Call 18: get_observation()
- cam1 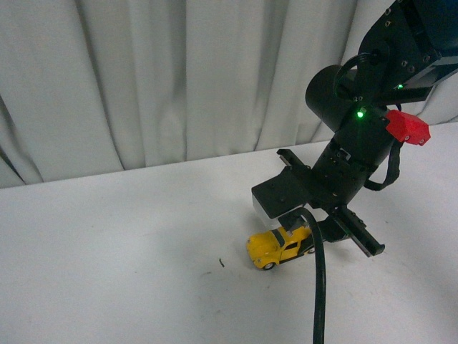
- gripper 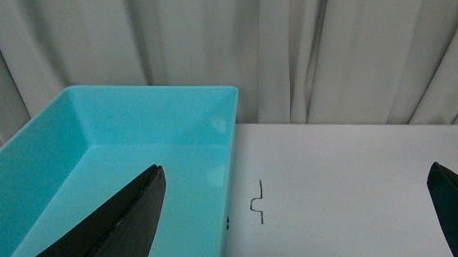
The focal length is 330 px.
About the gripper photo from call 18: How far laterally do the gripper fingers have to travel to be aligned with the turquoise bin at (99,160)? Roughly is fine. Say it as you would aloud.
left by twenty-four centimetres

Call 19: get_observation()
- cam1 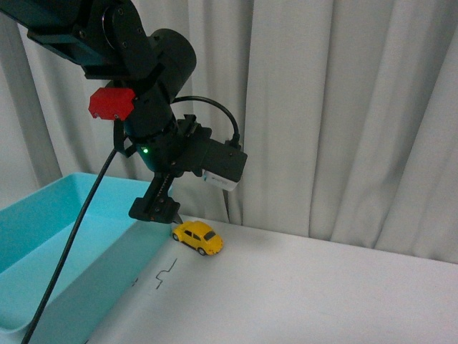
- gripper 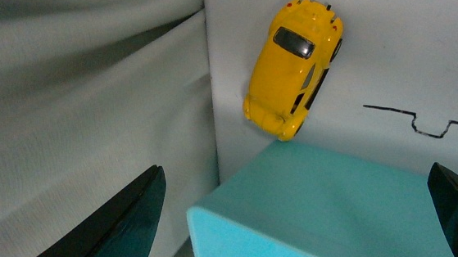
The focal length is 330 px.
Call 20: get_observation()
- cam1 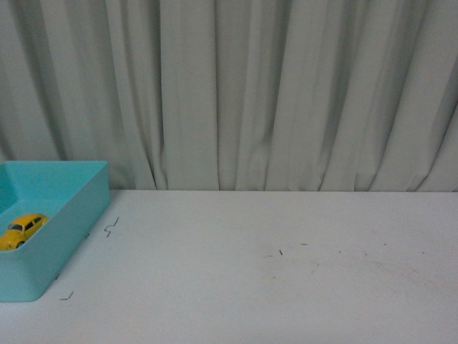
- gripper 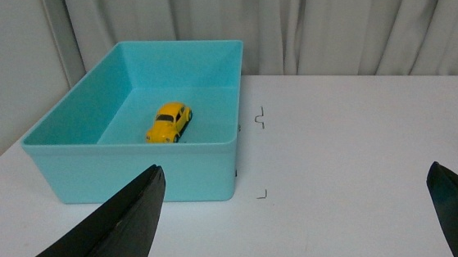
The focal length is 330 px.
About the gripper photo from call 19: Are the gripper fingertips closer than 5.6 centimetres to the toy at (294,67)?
no

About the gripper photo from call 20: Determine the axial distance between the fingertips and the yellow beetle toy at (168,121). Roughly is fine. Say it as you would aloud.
thirty-two centimetres

